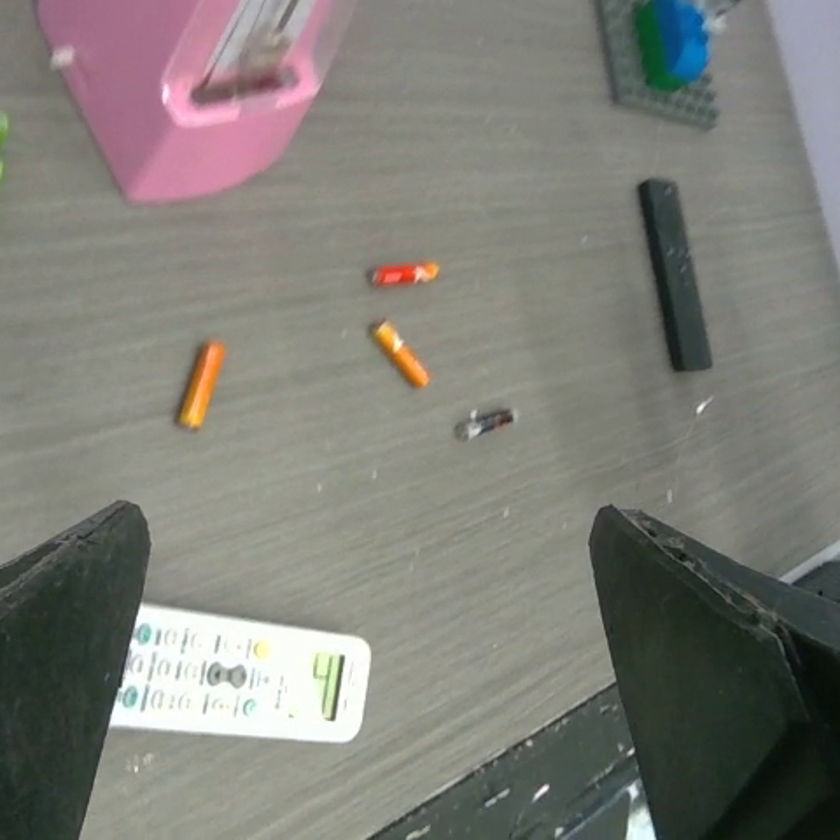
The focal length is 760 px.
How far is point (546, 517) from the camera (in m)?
0.477
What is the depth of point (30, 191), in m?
0.332
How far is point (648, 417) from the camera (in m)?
0.549
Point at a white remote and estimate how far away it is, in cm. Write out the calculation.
Pixel: (223, 674)
Opposite edges: (234, 734), (251, 622)
Size in pixels = √((251 − 234)² + (734 − 622)²) = 113 px
True size ≈ 4.8 cm
Distance from the camera = focal length × true size ÷ size in pixels = 760 × 4.8 ÷ 113 = 32.3 cm
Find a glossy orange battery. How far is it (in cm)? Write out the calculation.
Pixel: (212, 354)
Opposite edges: (187, 428), (215, 341)
Size in pixels = √((215 − 187)² + (428 − 341)²) = 91 px
True size ≈ 4.4 cm
Distance from the camera = focal length × true size ÷ size in pixels = 760 × 4.4 ÷ 91 = 36.7 cm
